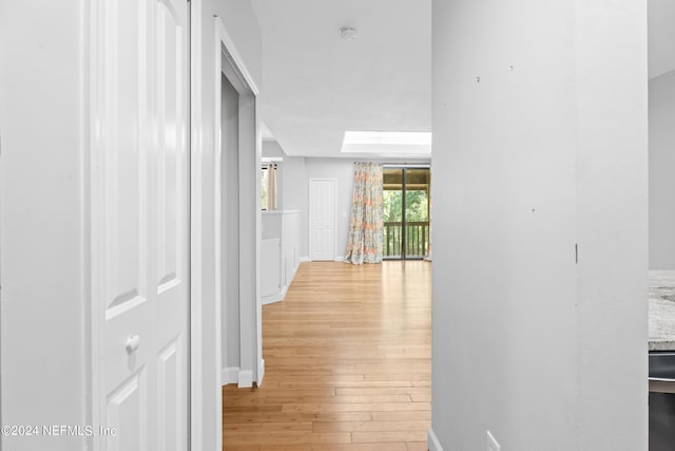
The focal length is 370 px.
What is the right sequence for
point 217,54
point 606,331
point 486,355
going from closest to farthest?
point 606,331
point 486,355
point 217,54

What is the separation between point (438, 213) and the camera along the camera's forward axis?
5.86 feet

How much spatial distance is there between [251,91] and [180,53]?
1219mm

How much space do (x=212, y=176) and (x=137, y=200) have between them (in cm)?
62

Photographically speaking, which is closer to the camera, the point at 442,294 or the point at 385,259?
the point at 442,294

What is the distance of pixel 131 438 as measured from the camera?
0.95 metres

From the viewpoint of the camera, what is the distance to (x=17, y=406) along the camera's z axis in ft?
2.10

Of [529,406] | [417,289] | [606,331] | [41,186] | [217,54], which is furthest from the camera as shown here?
[417,289]

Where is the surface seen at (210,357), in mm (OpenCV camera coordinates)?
(-531, 551, 1557)

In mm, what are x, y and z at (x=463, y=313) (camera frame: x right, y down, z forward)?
(490, 340, 1449)

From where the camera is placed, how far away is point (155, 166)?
1082 mm

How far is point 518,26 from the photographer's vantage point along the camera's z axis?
3.40 ft

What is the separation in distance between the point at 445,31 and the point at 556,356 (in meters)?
1.38

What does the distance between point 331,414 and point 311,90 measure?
3.21 metres

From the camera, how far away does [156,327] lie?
1.09 metres

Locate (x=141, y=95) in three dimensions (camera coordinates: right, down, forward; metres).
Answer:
(-0.52, -0.34, 0.99)

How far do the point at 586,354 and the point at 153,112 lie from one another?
1.25m

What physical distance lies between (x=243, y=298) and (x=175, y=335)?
4.27ft

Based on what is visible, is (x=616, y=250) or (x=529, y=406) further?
(x=529, y=406)

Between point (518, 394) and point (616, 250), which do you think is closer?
point (616, 250)

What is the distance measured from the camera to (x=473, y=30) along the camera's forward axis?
1.34m

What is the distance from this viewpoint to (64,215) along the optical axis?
71cm

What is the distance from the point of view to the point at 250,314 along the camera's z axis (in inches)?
99.4
